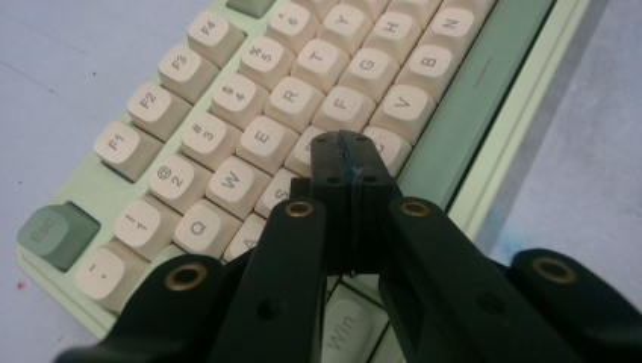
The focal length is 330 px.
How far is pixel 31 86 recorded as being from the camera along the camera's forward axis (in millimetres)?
200

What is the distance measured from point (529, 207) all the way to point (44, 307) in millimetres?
204

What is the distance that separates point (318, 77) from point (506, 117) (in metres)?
0.067

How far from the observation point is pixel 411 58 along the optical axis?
0.117m

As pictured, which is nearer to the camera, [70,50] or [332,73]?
[332,73]

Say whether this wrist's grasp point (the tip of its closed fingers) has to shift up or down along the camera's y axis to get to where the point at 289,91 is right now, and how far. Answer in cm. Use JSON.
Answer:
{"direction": "up", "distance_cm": 2.8}

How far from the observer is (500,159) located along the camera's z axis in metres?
0.108

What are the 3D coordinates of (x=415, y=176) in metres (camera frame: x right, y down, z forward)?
(0.030, -0.002, 0.103)

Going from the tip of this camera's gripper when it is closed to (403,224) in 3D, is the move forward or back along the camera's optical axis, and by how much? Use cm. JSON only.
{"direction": "back", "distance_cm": 3.6}

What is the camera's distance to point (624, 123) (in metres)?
0.123

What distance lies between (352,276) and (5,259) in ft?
0.570

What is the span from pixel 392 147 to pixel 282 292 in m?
0.066

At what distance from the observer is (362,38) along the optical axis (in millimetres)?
127

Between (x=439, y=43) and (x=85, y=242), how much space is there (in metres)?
0.146

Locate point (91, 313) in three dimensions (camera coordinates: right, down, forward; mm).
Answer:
(-76, 44, 108)

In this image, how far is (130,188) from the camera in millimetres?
122

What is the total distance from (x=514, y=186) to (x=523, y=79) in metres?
0.039

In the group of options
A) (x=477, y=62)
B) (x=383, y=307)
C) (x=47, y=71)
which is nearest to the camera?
(x=383, y=307)

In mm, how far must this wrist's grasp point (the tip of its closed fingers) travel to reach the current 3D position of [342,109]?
22

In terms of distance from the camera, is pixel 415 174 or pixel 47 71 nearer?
pixel 415 174

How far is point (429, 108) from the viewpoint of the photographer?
0.364 feet

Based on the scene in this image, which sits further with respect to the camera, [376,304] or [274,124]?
[274,124]

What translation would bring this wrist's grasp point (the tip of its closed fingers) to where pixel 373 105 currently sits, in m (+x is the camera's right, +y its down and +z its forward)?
(0.014, -0.023, 0.009)

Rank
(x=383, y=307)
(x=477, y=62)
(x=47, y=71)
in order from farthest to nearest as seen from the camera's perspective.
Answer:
(x=47, y=71) > (x=477, y=62) > (x=383, y=307)

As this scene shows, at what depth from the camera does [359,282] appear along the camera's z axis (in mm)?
88

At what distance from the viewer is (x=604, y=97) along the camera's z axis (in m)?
0.128

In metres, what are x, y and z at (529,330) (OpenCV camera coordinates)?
(0.030, 0.022, 0.048)
